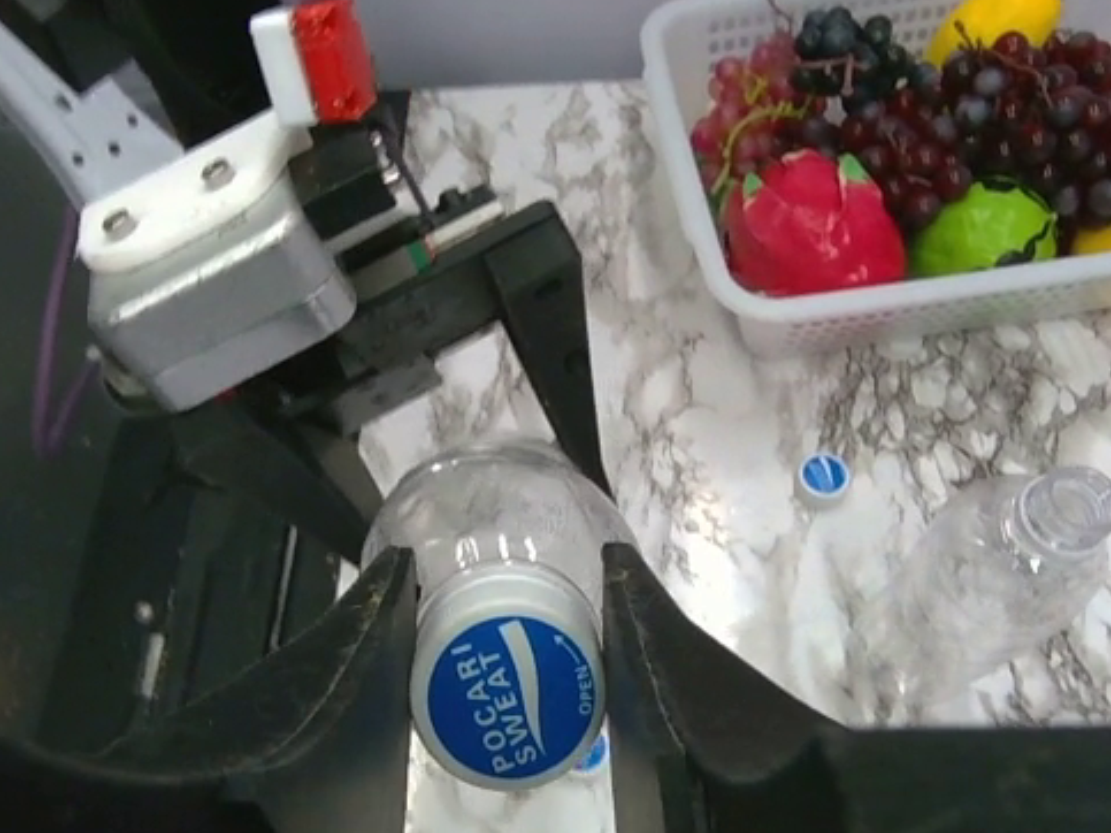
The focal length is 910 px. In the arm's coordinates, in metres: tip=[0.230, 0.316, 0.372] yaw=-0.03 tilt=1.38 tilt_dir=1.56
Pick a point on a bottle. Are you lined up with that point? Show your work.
Bottle: at (507, 528)
Going straight down, the gripper lands at: (514, 566)
Gap right in the image ~ -0.001 m
Gap up in the image ~ 0.005 m
Image right, in the arm's axes = (cos(yaw), sin(yaw)) = (cos(-0.03), sin(-0.03)) = (1.000, -0.030)
Image up, in the arm's axes = (-sin(yaw), cos(yaw)) = (0.030, 1.000)
Move = gap right * image right + gap up * image up = -0.001 * (1.000, -0.030) + 0.005 * (0.030, 1.000) = (-0.001, 0.005) m
New position = tip + move = (0.230, 0.316) + (-0.001, 0.005) = (0.229, 0.321) m
Length of the move = sqrt((-0.001)**2 + 0.005**2) = 0.005 m
Lined up (within 0.02 m)? 0.005 < 0.02, so yes
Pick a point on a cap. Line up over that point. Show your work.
Cap: at (507, 666)
Going straight down, the gripper lands at: (514, 566)
Gap right in the image ~ 0.001 m
Gap up in the image ~ -0.021 m
Image right, in the arm's axes = (cos(yaw), sin(yaw)) = (cos(-0.03), sin(-0.03)) = (1.000, -0.030)
Image up, in the arm's axes = (-sin(yaw), cos(yaw)) = (0.030, 1.000)
Move = gap right * image right + gap up * image up = 0.001 * (1.000, -0.030) + (-0.021) * (0.030, 1.000) = (0.000, -0.021) m
New position = tip + move = (0.230, 0.316) + (0.000, -0.021) = (0.230, 0.295) m
Length of the move = sqrt(0.000**2 + (-0.021)**2) = 0.021 m
Lined up before the move (within 0.02 m)? 0.021 >= 0.02, so no
